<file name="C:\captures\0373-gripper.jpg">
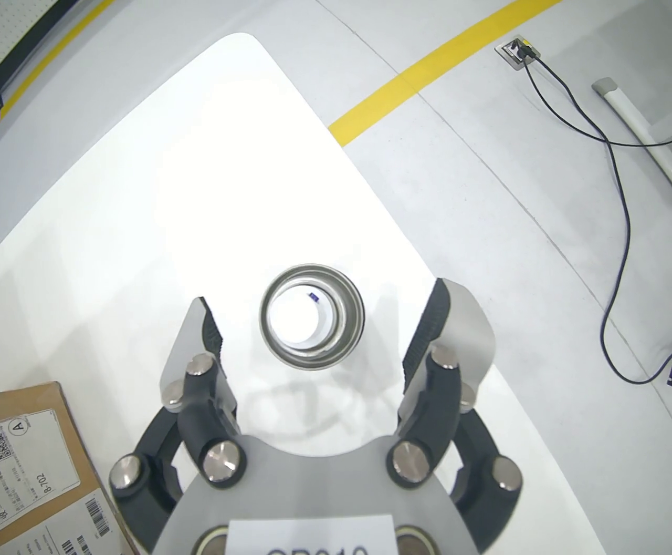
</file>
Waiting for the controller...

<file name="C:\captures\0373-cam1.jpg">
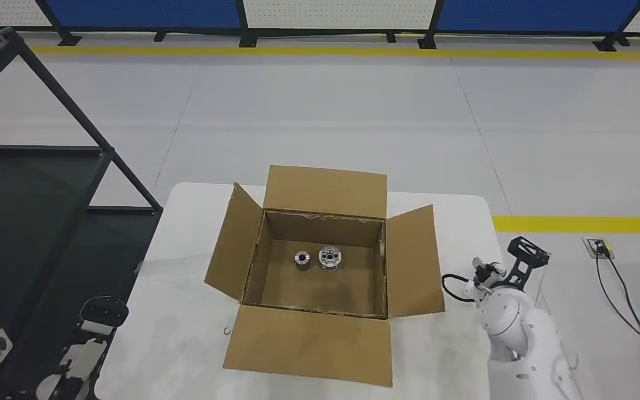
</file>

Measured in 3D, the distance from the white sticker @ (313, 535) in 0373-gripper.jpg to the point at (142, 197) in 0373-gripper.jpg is 28 cm.
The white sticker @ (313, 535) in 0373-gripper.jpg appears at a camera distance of 5 cm.
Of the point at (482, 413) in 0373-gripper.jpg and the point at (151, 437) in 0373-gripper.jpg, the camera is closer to the point at (151, 437) in 0373-gripper.jpg.
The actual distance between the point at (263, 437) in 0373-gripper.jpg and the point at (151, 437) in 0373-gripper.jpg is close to 15 cm.
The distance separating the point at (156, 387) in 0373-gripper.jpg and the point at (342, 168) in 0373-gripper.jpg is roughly 24 cm.
